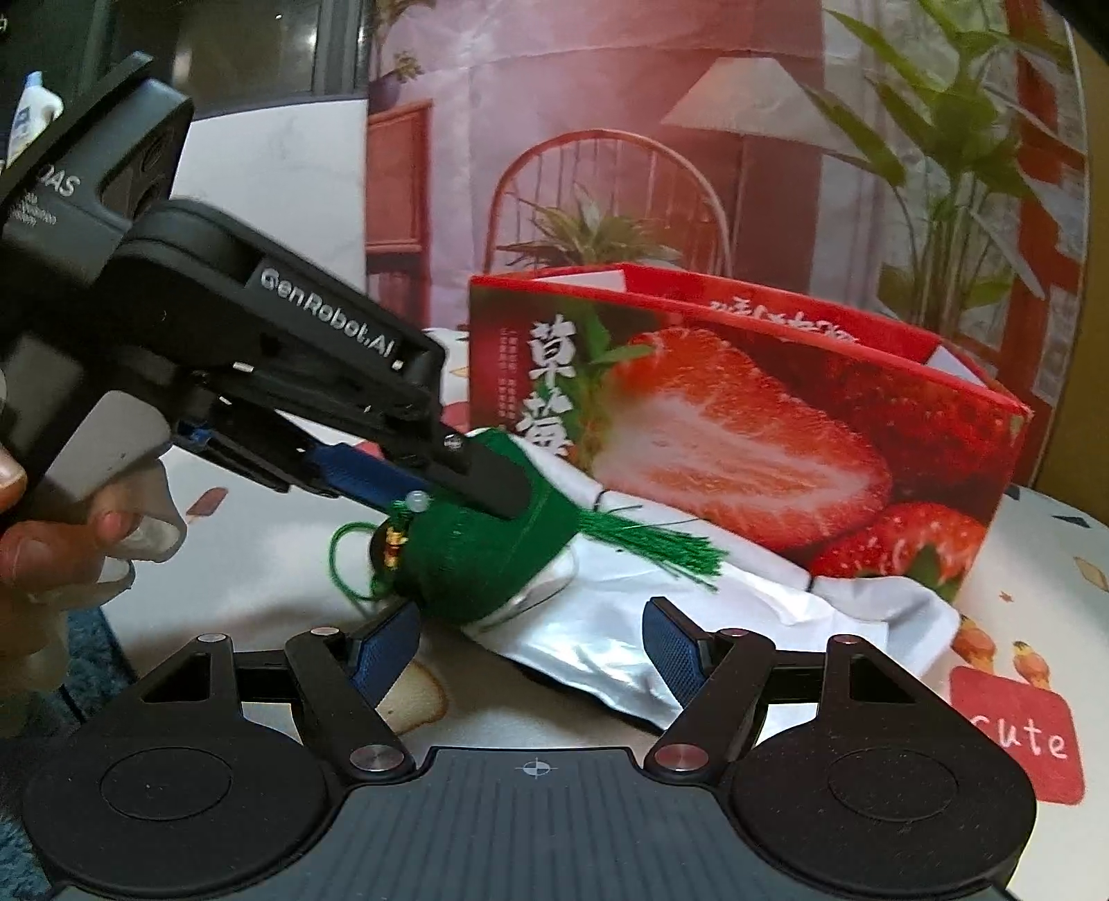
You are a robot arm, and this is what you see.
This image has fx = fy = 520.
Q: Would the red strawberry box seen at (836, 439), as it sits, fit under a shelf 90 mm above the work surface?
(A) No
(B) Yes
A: A
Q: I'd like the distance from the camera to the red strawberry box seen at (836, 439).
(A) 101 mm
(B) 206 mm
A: B
